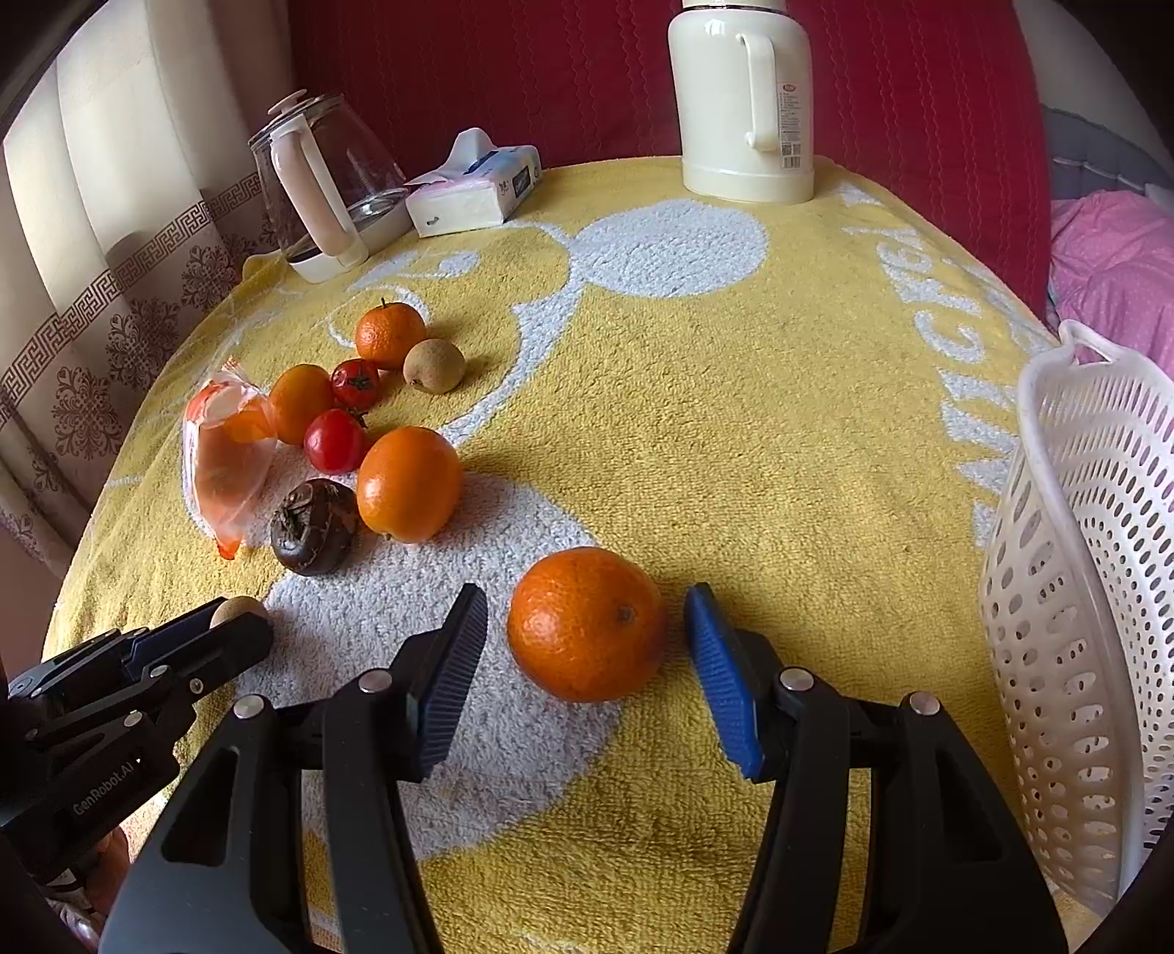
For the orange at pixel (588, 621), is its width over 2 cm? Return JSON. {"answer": true}
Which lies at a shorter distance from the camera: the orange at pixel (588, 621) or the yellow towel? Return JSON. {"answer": "orange"}
